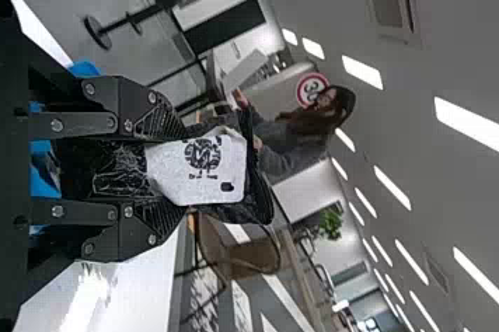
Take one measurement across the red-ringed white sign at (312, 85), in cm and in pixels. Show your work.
Actual span ~ 45.1 cm
Edge pixels: (297, 101), (322, 76)
Span in pixels = sqrt((322 - 297)**2 + (101 - 76)**2) = 35 px
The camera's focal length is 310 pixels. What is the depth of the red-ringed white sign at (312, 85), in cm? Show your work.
Depth = focal length * actual span / span in pixels = 310 * 45.1 / 35 = 399.5 cm
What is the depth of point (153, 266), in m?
0.583
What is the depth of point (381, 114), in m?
4.619
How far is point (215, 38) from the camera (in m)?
7.486
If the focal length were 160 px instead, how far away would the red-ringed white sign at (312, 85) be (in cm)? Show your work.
Depth = focal length * actual span / span in pixels = 160 * 45.1 / 35 = 206.2 cm
